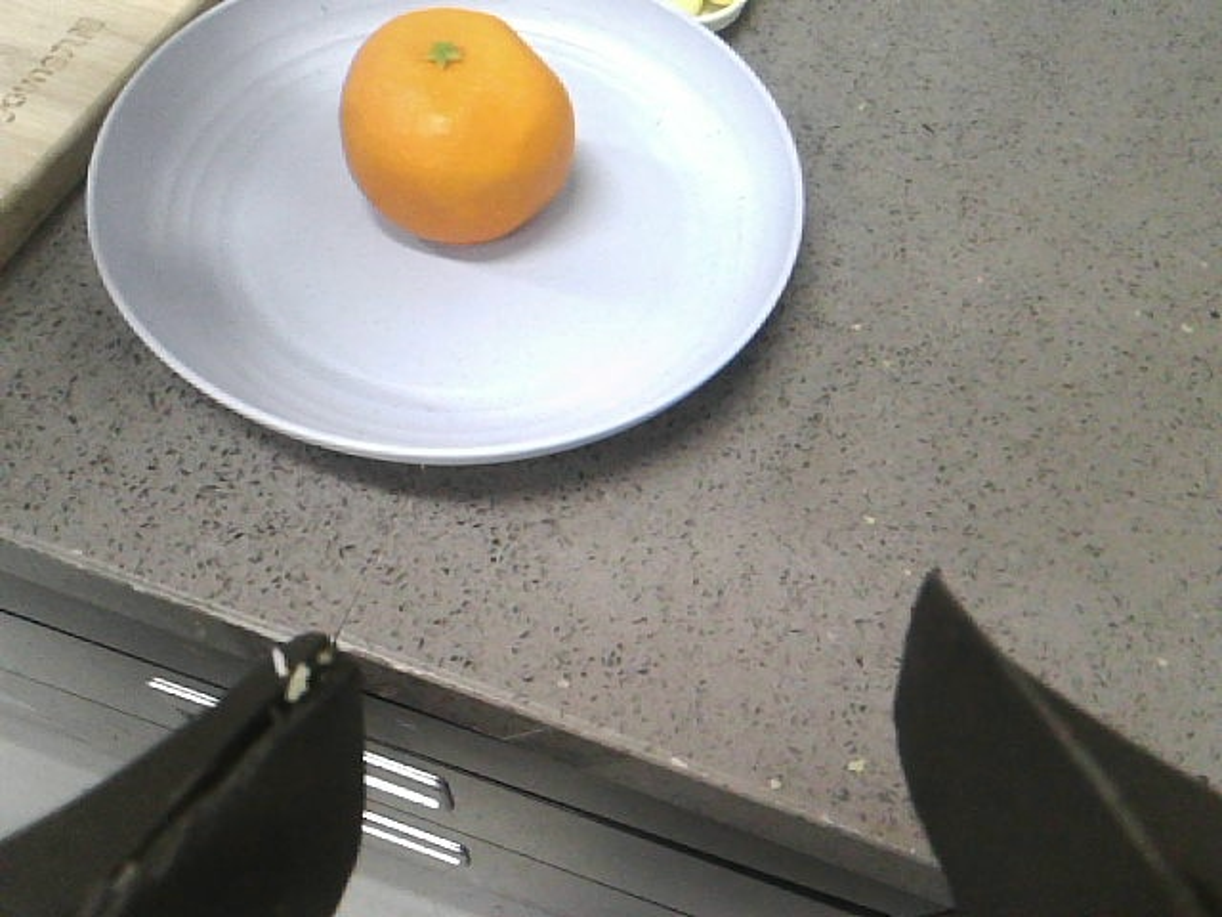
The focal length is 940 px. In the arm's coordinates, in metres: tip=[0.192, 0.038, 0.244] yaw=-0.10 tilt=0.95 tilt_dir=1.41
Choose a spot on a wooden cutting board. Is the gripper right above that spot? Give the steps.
Wooden cutting board: at (69, 52)
Going straight down, the gripper lands at: (586, 880)
Error right in the picture ~ -0.187 m
Error up in the picture ~ 0.268 m
Picture right, in the arm's axes = (cos(yaw), sin(yaw)) = (cos(-0.10), sin(-0.10)) = (0.995, -0.100)
Picture up, in the arm's axes = (-sin(yaw), cos(yaw)) = (0.100, 0.995)
Move = error right * picture right + error up * picture up = -0.187 * (0.995, -0.100) + 0.268 * (0.100, 0.995) = (-0.159, 0.285) m
Target = tip + move = (0.192, 0.038) + (-0.159, 0.285) = (0.033, 0.323) m
Distance to move = sqrt((-0.159)**2 + 0.285**2) = 0.326 m
Lined up (within 0.02 m)? 0.326 >= 0.02, so no
